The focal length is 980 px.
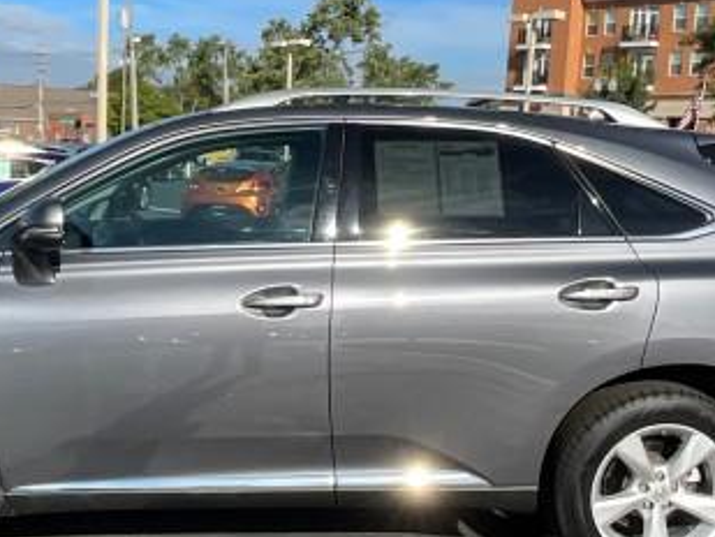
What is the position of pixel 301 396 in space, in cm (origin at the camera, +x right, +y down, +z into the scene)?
(-19, 44, 333)

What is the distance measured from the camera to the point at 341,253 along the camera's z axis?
3400 millimetres

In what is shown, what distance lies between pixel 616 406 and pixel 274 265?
4.30ft

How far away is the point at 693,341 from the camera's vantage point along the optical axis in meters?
3.51

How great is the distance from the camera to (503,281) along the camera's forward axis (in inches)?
135

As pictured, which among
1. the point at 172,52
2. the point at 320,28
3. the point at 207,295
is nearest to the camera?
the point at 207,295

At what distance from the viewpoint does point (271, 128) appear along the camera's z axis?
11.8 ft

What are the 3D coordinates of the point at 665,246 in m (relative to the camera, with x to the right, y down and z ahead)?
(1.08, -0.08, 3.59)

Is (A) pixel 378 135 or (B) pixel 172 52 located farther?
(B) pixel 172 52

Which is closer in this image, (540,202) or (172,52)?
(540,202)

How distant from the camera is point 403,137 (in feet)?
11.8

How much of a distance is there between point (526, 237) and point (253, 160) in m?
1.02

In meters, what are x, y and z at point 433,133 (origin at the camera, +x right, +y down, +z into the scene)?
(0.27, -0.49, 3.62)

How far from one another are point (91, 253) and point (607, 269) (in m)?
1.80

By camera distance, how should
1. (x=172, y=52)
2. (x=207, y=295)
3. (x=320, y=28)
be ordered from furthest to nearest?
(x=172, y=52) > (x=320, y=28) > (x=207, y=295)

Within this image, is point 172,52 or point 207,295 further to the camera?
point 172,52

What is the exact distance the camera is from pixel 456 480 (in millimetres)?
3495

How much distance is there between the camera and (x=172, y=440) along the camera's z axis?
3.31m

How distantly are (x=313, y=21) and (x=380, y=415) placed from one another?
3846 centimetres

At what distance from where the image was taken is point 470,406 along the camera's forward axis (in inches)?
135

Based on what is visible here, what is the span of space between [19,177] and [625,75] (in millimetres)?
67940

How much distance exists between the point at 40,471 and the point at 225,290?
0.91m

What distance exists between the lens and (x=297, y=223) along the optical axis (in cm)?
346
